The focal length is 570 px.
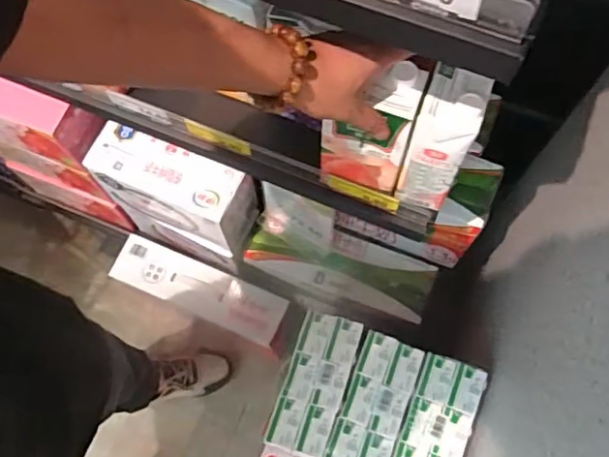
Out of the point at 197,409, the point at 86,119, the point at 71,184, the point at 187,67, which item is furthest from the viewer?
the point at 197,409

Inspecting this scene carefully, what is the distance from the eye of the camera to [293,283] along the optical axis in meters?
1.084

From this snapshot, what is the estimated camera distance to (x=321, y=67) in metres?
0.483

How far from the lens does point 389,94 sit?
0.553 metres

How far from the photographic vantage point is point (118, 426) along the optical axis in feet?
4.119

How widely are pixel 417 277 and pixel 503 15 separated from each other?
2.351 feet

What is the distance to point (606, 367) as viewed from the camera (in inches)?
18.09

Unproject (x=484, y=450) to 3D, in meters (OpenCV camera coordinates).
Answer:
(0.219, 0.271, 0.698)

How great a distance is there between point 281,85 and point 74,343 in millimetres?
310

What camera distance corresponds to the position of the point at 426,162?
60.5 cm

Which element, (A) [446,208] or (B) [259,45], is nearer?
(B) [259,45]

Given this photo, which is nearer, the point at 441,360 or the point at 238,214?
the point at 441,360

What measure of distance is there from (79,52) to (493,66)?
280 mm

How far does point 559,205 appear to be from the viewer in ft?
2.578

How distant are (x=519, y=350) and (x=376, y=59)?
415 millimetres

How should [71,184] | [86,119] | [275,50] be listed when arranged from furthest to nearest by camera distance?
1. [71,184]
2. [86,119]
3. [275,50]

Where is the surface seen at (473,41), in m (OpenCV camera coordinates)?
(0.115, -0.127, 0.389)

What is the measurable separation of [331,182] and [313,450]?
351mm

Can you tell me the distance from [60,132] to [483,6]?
0.781 m

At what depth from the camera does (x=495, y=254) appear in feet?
3.421

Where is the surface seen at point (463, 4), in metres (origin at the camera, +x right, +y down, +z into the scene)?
(0.105, -0.148, 0.378)

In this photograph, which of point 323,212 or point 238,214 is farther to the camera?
point 238,214

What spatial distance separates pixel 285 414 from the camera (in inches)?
30.22
